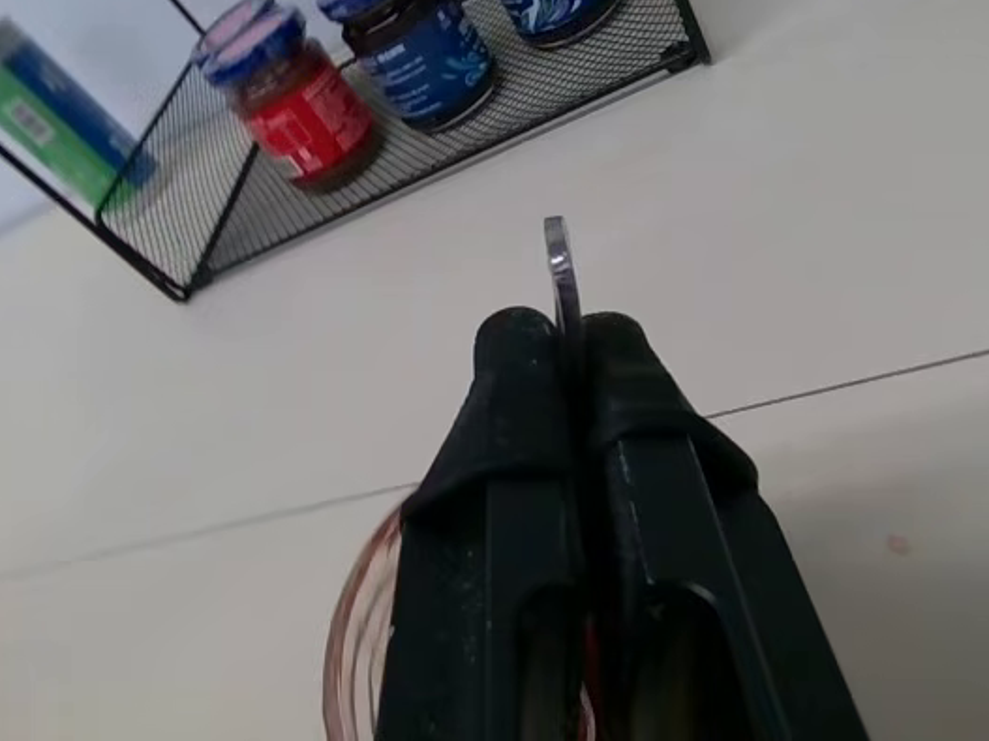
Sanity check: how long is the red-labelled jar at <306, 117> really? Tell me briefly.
0.087 metres.
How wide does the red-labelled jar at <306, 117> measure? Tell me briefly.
The red-labelled jar at <306, 117>: about 0.052 metres.
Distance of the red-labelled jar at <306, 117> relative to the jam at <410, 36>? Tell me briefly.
0.066 metres
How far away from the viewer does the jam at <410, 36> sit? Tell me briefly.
Looks like 0.337 metres.
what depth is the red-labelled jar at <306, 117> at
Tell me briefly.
Roughly 0.363 metres from the viewpoint.
